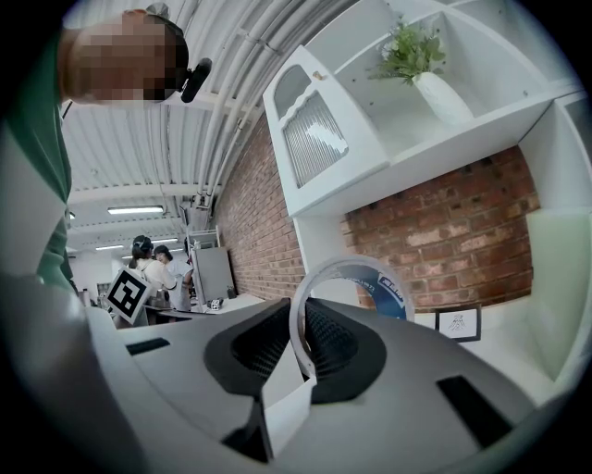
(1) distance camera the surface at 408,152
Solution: 18.8 cm
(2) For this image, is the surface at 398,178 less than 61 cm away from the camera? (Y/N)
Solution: Y
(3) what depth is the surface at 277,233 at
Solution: 110.7 cm
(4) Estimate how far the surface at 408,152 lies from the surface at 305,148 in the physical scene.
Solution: 26.3 cm
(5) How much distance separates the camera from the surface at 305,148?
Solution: 36.2 cm
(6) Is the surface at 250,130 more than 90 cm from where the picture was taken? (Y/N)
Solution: Y
